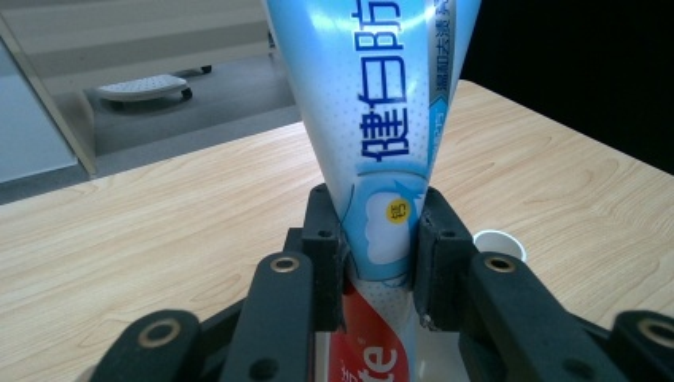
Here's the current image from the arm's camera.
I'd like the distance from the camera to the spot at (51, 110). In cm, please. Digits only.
112.9
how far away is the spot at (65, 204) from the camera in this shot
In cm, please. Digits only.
31.8
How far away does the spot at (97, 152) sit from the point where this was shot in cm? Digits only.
142.1
